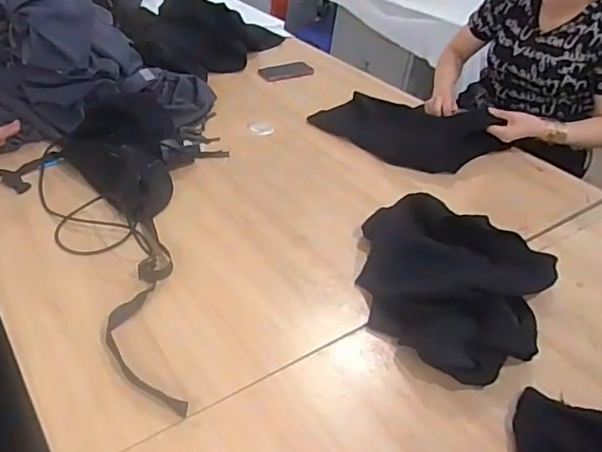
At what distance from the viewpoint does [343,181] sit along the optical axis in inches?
43.73

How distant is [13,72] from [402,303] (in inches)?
37.24

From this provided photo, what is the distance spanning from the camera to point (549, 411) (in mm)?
742

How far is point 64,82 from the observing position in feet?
3.592

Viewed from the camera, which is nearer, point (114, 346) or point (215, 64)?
point (114, 346)

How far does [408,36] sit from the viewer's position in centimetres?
229.8

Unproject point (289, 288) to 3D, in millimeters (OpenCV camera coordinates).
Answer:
(-24, 101, 892)

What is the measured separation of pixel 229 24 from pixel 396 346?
113.2 centimetres

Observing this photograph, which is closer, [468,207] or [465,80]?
[468,207]

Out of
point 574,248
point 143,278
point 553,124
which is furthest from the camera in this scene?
point 553,124

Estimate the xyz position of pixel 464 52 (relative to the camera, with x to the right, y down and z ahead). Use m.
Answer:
(0.433, -0.477, 1.504)

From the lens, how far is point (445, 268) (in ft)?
2.915

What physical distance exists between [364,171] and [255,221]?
0.279m

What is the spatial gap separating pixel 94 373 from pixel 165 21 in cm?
115.4

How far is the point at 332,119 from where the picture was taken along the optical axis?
1.360 m

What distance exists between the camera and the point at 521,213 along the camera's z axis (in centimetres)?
114.5

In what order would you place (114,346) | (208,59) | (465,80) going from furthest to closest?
(465,80) → (208,59) → (114,346)

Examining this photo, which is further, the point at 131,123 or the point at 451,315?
the point at 131,123

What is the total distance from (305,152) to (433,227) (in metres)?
0.363

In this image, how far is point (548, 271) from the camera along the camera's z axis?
929 millimetres

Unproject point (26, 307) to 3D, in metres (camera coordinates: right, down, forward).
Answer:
(-0.424, 0.125, 0.772)

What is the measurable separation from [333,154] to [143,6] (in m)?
0.974

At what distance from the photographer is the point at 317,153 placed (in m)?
1.199
